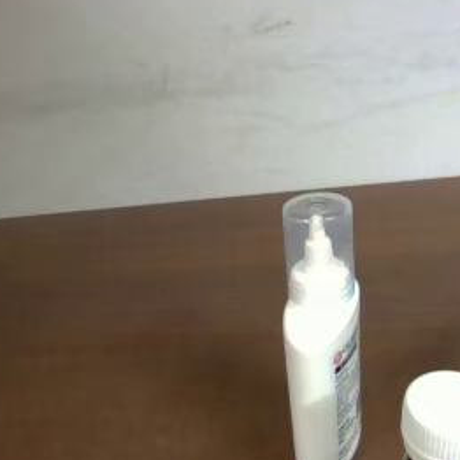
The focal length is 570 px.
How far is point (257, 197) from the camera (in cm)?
64.0
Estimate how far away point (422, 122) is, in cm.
57.8
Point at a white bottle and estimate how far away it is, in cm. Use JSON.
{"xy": [322, 309], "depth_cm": 24.5}
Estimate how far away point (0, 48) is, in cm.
60.5
